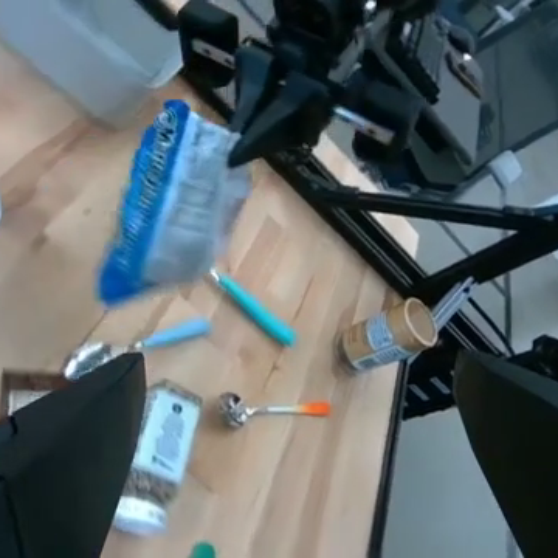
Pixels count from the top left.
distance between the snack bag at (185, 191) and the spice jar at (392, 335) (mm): 339
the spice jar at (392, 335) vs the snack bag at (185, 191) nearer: snack bag
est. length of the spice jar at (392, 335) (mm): 125
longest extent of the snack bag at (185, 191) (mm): 111
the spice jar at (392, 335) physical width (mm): 55
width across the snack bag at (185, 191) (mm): 77
